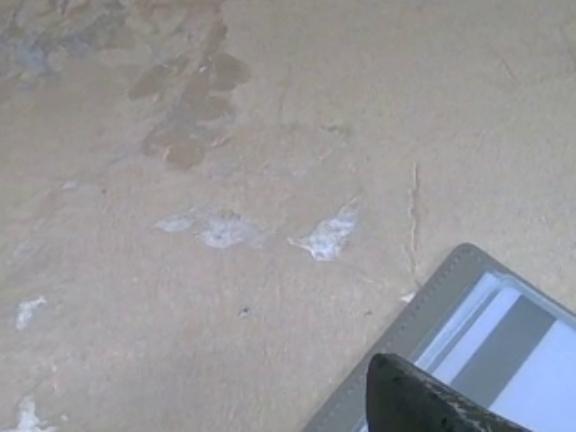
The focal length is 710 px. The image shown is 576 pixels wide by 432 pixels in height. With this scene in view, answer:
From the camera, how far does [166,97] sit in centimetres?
28.1

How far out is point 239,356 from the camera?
0.230 m

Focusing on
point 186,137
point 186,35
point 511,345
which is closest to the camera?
point 511,345

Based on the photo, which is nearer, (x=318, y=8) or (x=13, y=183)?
(x=13, y=183)

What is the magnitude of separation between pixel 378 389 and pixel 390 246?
0.379ft

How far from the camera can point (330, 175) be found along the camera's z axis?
267 millimetres

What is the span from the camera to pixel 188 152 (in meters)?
0.268

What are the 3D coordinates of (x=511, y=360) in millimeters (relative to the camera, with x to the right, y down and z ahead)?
(68, 45, 226)

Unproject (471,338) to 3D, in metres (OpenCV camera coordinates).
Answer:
(0.057, 0.039, 0.231)

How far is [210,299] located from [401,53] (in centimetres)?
13.2

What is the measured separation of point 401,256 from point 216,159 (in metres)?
0.077

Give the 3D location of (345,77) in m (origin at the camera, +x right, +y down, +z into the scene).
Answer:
(0.022, -0.055, 0.290)

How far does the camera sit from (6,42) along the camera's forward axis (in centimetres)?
29.1

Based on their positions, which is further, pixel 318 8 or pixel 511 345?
pixel 318 8

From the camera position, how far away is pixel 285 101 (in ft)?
0.928

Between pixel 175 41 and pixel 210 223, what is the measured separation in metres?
0.088

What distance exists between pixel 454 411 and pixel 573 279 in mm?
157

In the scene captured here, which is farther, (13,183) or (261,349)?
(13,183)

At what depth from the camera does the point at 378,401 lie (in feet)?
0.465

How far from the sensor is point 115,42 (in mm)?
294

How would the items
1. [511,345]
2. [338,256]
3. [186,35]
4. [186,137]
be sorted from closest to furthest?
[511,345]
[338,256]
[186,137]
[186,35]

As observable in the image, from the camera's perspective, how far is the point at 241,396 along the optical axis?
224mm

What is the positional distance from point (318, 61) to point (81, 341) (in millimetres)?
147
